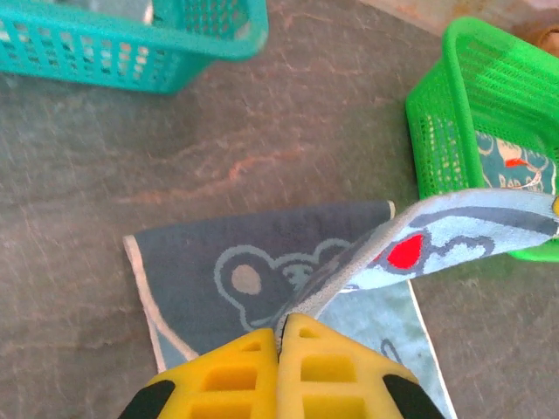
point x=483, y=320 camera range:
39.5 cm
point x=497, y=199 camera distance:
20.2 cm
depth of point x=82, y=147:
25.5 cm
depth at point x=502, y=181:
45.2 cm
